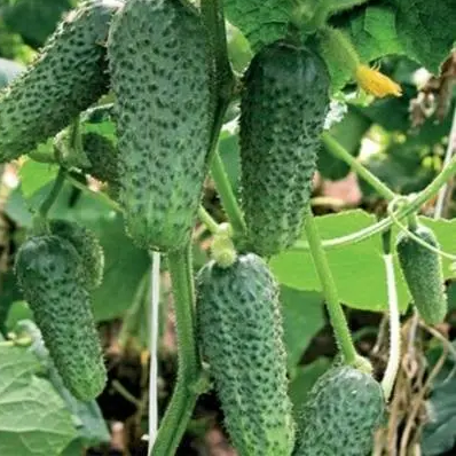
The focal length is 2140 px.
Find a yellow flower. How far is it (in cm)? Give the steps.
Position in the image: (376, 83)
Endpoints: (355, 71), (400, 95)
Apparent size = √((400 − 355)² + (95 − 71)²) = 51 px
Physical size ≈ 2.1 cm
Depth = focal length × physical size ÷ apparent size = 2140 × 2.1 ÷ 51 = 88.1 cm
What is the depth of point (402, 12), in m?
0.998
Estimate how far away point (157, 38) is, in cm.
84.0
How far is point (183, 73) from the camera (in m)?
0.837
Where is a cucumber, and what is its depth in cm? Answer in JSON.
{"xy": [160, 115], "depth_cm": 83.3}
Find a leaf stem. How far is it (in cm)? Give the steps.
Position in the image: (330, 291)
Endpoints: (307, 211), (352, 364)
Apparent size = √((352 − 307)² + (364 − 211)²) = 159 px
Physical size ≈ 7.1 cm
Depth = focal length × physical size ÷ apparent size = 2140 × 7.1 ÷ 159 = 95.6 cm
